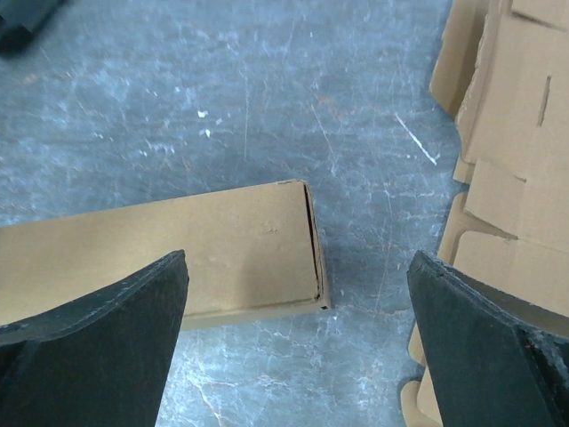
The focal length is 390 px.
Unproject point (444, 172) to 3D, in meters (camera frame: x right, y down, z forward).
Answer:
(0.158, -0.041, 0.373)

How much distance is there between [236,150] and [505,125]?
0.274 m

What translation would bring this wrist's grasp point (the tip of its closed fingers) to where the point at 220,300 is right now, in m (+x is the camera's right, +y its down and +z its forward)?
(-0.035, 0.024, 0.033)

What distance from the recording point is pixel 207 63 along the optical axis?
17.67 inches

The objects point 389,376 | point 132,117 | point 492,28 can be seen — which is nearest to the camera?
point 389,376

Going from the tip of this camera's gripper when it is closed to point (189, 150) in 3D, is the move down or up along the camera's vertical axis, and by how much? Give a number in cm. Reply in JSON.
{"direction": "up", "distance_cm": 8.5}

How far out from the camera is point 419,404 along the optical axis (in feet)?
0.998

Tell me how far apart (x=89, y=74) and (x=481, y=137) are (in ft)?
1.471

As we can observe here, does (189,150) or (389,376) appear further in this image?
(189,150)

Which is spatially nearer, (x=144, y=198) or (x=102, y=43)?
(x=144, y=198)

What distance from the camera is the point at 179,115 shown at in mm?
434

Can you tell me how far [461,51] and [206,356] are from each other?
15.11 inches

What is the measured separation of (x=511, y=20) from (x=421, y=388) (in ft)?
1.267

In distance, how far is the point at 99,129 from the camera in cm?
44.4

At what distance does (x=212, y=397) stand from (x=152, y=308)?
0.270 metres

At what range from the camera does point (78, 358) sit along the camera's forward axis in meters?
0.078

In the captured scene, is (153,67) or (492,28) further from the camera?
(153,67)

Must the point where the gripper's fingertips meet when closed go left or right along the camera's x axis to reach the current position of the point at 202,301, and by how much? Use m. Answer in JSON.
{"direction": "left", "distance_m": 0.044}

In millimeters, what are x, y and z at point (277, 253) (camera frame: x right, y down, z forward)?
(-3, 19, 184)

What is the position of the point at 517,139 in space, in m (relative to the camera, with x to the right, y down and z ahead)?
(0.229, -0.073, 0.366)

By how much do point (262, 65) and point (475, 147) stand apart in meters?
0.245

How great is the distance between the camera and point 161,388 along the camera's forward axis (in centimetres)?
12.3

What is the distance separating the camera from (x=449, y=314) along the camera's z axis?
106mm

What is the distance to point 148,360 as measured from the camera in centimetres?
11.2

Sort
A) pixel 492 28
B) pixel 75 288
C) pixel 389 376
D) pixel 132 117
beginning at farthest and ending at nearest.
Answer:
pixel 132 117, pixel 492 28, pixel 389 376, pixel 75 288

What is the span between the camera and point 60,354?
0.072m

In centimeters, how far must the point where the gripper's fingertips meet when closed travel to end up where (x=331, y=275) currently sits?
21.9
